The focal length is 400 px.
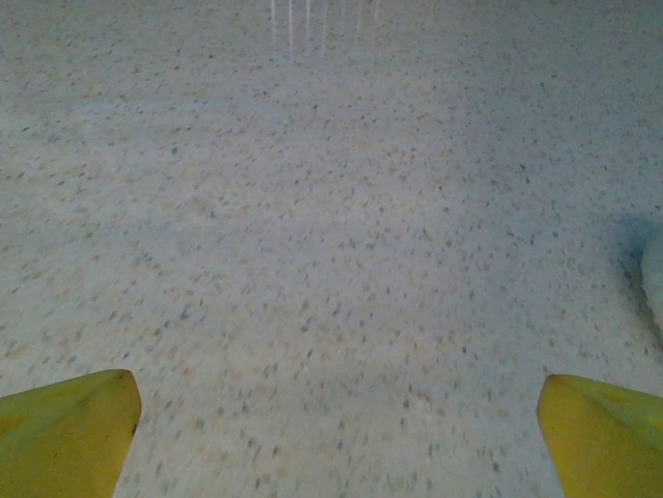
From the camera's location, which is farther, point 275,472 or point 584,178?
point 584,178

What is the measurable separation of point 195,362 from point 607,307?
0.631 feet

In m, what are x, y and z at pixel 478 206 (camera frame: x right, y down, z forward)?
(0.082, -0.023, 0.226)

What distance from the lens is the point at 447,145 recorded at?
0.839 ft

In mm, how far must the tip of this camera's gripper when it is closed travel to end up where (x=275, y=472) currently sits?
72

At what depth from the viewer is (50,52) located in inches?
11.51

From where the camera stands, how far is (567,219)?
0.225 metres

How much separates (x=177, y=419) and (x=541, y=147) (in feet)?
0.848

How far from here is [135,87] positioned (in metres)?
0.273

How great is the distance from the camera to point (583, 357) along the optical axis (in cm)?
17.7

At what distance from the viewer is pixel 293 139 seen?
0.250 m

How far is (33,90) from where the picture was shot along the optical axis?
10.44 inches

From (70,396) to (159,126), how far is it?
0.696ft

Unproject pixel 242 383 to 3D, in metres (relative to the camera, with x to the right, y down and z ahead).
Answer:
(-0.036, 0.054, 0.162)

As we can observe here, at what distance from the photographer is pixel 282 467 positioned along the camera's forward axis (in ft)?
0.475

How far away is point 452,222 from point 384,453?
0.122m

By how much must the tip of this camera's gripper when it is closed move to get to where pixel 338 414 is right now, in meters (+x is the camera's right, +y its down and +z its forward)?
(0.001, 0.030, 0.064)

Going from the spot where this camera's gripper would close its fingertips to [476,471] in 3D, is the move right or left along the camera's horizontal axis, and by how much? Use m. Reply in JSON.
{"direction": "right", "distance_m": 0.052}

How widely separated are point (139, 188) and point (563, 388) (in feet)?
0.703

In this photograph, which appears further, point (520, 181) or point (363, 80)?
point (363, 80)

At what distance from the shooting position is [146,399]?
0.511 ft

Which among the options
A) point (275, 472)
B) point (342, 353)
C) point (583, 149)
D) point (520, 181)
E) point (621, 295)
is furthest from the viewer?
point (583, 149)

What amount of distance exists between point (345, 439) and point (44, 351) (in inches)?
5.04

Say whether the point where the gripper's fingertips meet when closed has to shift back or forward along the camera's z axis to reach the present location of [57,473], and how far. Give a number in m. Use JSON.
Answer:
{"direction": "back", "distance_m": 0.024}

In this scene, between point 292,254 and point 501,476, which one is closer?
point 501,476

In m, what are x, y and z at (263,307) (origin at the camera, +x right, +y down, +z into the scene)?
(-0.031, 0.027, 0.182)

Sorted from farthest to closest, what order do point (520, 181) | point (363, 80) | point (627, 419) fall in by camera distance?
point (363, 80)
point (520, 181)
point (627, 419)
